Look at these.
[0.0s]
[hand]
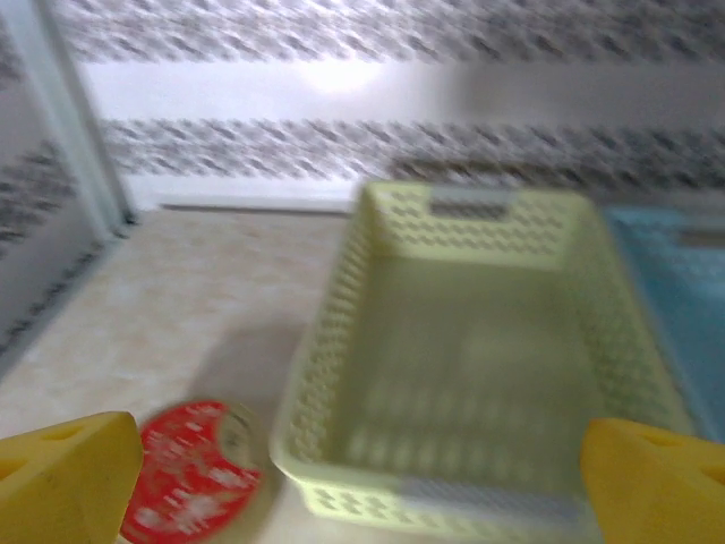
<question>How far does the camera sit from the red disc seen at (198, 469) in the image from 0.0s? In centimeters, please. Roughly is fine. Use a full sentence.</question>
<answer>The estimated depth of the red disc seen at (198, 469) in the image from 0.0s from the camera is 26 cm.</answer>
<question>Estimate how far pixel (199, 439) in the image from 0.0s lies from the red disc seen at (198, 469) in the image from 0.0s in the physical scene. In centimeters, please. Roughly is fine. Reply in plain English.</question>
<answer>Straight-line distance, the red disc seen at (198, 469) in the image from 0.0s to pixel (199, 439) in the image from 0.0s: 2 cm.</answer>
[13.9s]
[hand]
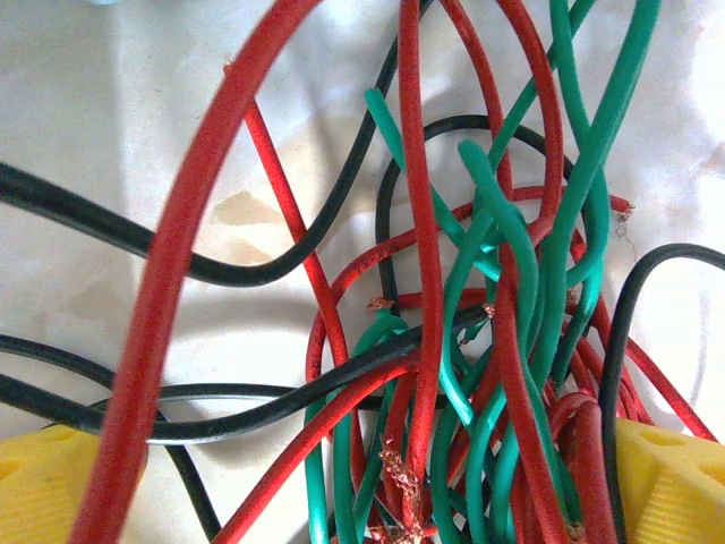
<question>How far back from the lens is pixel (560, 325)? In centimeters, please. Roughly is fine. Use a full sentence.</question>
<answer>Pixel (560, 325) lies at roughly 8 cm from the camera.</answer>
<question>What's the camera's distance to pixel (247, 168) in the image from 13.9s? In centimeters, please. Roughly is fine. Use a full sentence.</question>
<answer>Relative to the camera, pixel (247, 168) in the image from 13.9s sits at a depth of 10 cm.</answer>
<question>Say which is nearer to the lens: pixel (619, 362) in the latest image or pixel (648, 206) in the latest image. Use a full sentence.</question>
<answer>Comparing pixel (619, 362) in the latest image with pixel (648, 206) in the latest image, the nearer to the camera is pixel (619, 362) in the latest image.</answer>
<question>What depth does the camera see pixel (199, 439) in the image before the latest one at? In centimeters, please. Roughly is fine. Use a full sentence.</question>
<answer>Along the camera's viewing axis, pixel (199, 439) in the image before the latest one is 27 cm out.</answer>
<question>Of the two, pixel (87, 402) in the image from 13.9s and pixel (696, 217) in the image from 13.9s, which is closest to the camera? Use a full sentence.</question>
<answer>Weighing pixel (87, 402) in the image from 13.9s against pixel (696, 217) in the image from 13.9s for camera distance, the nearer is pixel (87, 402) in the image from 13.9s.</answer>
